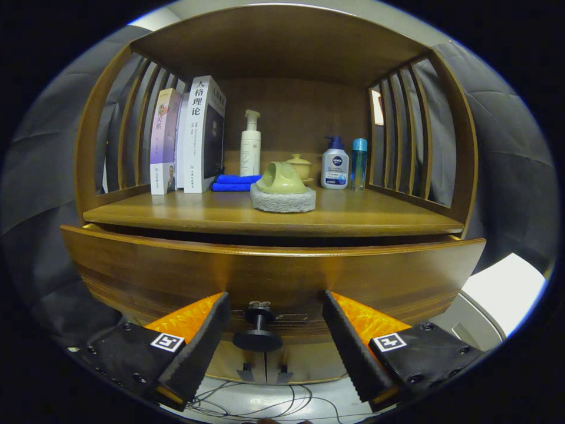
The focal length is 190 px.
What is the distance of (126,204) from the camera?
217 millimetres

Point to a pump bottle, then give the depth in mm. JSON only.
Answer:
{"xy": [250, 144], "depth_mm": 400}

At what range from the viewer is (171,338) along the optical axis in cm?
5.9

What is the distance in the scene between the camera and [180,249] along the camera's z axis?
0.119m

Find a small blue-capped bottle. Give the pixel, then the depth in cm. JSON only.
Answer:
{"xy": [358, 162], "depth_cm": 40.8}

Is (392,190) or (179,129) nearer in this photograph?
(179,129)

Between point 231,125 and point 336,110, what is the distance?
0.295 meters

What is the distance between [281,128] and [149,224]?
1.418ft

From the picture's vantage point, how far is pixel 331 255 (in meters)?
0.123

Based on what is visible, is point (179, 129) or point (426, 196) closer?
point (426, 196)

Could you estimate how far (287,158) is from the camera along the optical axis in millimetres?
493

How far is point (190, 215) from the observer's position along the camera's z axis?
0.586 ft

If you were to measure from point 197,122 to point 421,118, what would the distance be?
0.426 meters

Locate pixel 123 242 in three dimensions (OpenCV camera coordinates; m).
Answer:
(-0.130, 0.027, 0.116)

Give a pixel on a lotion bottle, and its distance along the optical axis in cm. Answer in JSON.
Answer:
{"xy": [335, 168], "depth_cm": 40.2}

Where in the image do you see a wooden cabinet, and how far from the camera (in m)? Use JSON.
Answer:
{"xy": [276, 277], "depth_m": 0.125}

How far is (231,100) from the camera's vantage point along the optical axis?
0.444m

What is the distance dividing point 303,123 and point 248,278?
18.86 inches

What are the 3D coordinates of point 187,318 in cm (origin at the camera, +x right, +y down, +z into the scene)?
(-5.8, 7.4, 9.0)

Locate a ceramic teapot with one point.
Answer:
(299, 166)

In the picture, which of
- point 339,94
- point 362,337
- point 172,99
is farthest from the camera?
point 339,94

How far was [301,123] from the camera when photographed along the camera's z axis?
0.467 metres
